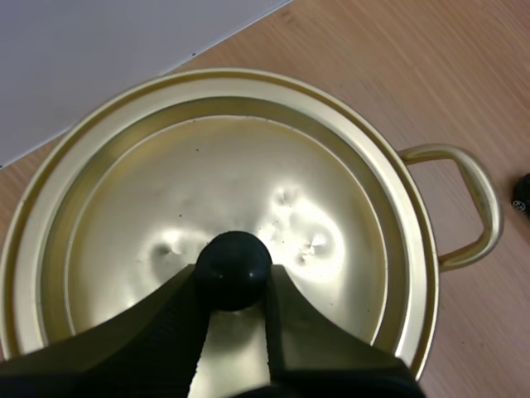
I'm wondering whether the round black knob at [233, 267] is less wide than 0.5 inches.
no
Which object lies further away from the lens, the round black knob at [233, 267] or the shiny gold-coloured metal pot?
the shiny gold-coloured metal pot
